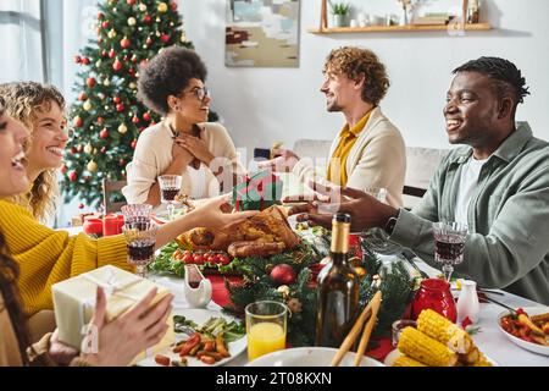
> I want to know how far the bottle with dark glass at (337, 288) is from the white plate at (309, 358). [m] Leave out the unit.
0.16
> What is the distance between the glass of orange juice at (265, 328) and the wine glass at (449, 244), measured point to point in m? Leave out the unit.
0.57
> I'd like the distance from the camera to the bottle with dark glass at (337, 288). [m] Leave out the unit.
1.57
> What distance separates the glass of orange juice at (265, 328) from the camera in m? Leave out the unit.
1.60
> Relative to the camera, is the corn on the cob at (426, 348) farther off than the wine glass at (449, 244)? True or false?
false
> How much distance separates the camera from the white plate at (309, 358) in m? Leave out the unit.
1.51
